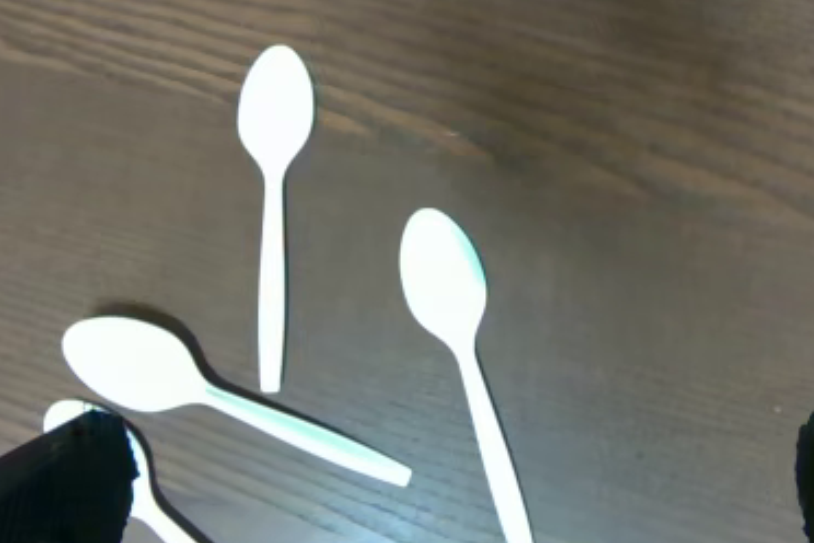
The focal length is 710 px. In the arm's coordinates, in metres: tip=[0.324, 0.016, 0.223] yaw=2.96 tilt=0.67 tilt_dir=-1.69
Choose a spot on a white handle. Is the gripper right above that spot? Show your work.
White handle: at (307, 436)
Where the gripper would land: (474, 381)
Offset right in the image ≈ -0.076 m
Offset up in the image ≈ -0.026 m
Image right, in the arm's axes = (cos(yaw), sin(yaw)) = (cos(2.96), sin(2.96)) = (-0.984, 0.181)
Image up, in the arm's axes = (-sin(yaw), cos(yaw)) = (-0.181, -0.984)
Move = offset right × image right + offset up × image up = -0.076 × (-0.984, 0.181) + (-0.026) × (-0.181, -0.984) = (0.079, 0.012) m
New position = tip + move = (0.324, 0.016) + (0.079, 0.012) = (0.403, 0.028) m
Length of the move = √(0.079² + 0.012²) = 0.080 m
Lined up (within 0.02 m)? 0.080 ≥ 0.02, so no
